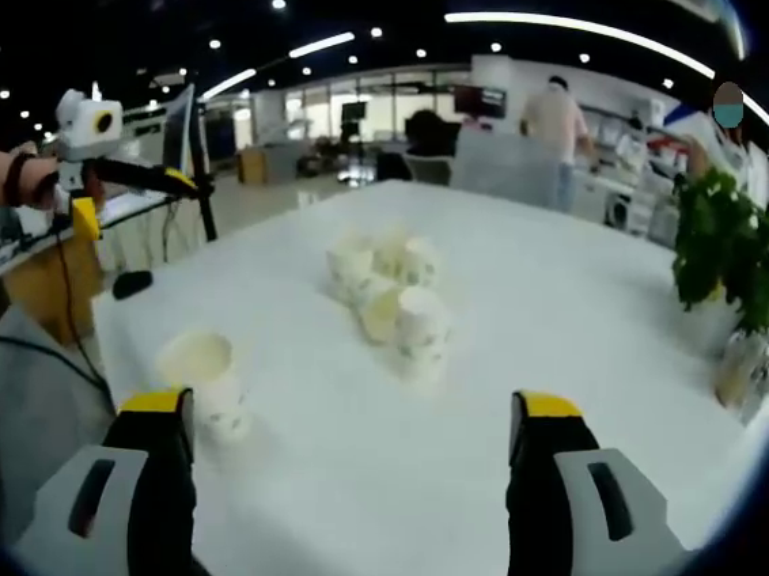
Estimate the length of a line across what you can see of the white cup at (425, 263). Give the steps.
Actual size ≈ 5.4 cm
Edges: (402, 260), (441, 265)
Size in the image = √((441 - 402)² + (265 - 260)²) = 39 px
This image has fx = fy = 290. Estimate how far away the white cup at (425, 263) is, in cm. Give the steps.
Depth = focal length · actual size / size in the image = 290 · 5.4 / 39 = 40.2 cm
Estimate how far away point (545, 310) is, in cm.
36.6
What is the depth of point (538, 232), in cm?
66.0
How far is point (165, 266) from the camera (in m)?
0.562
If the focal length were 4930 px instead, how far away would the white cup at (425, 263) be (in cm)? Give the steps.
Depth = focal length · actual size / size in the image = 4930 · 5.4 / 39 = 682.6 cm
